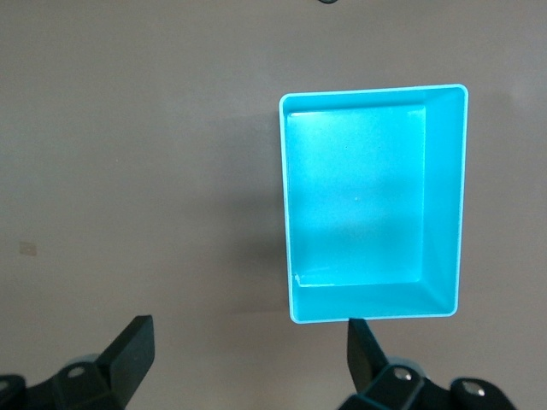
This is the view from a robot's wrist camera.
(1) The blue box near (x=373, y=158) is on the left or the right of the end effector?
Solution: right
(2) How much further along its pointing direction must the tool tip go to reach the level of the blue box?
Solution: 381 millimetres
(3) camera image wise should i go up or down to be aiming at the blue box
Solution: up
